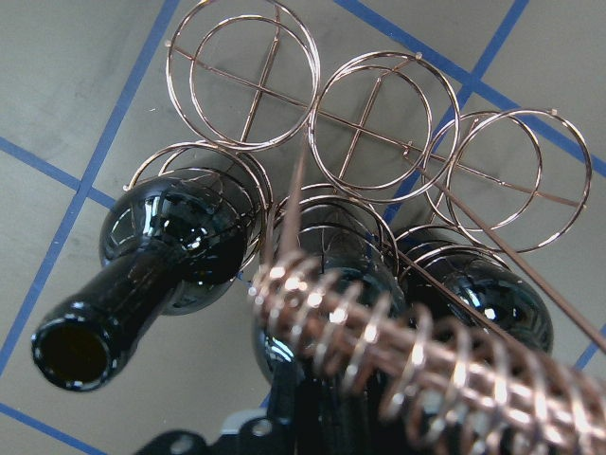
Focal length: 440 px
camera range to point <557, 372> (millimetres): 177
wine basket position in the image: <362, 122>
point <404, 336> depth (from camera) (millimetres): 116
